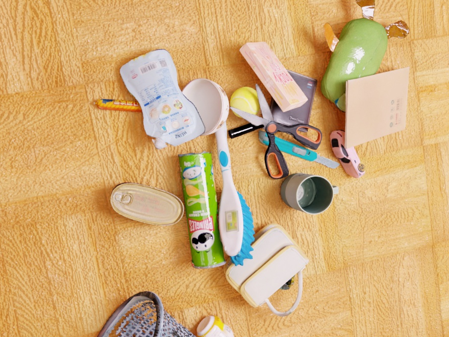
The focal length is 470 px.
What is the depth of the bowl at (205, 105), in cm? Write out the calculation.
Opposite edges: (191, 80), (215, 132)
Physical span across the line of sight ≈ 11.5 cm
Span in pixels = √((215 - 191)² + (132 - 80)²) = 57 px
Distance = focal length × physical span / span in pixels = 470 × 11.5 / 57 = 94.8 cm
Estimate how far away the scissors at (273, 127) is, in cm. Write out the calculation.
Opposite edges: (257, 84), (316, 149)
Physical span across the line of sight ≈ 18.6 cm
Span in pixels = √((316 - 257)² + (149 - 84)²) = 88 px
Distance = focal length × physical span / span in pixels = 470 × 18.6 / 88 = 99.3 cm
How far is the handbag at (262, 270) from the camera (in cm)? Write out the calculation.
Opposite edges: (250, 251), (299, 301)
Physical span across the line of sight ≈ 14.9 cm
Span in pixels = √((299 - 250)² + (301 - 251)²) = 70 px
Distance = focal length × physical span / span in pixels = 470 × 14.9 / 70 = 100.0 cm
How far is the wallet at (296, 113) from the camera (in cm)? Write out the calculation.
Opposite edges: (298, 73), (287, 125)
Physical span across the line of sight ≈ 11.5 cm
Span in pixels = √((298 - 287)² + (125 - 73)²) = 53 px
Distance = focal length × physical span / span in pixels = 470 × 11.5 / 53 = 102.0 cm
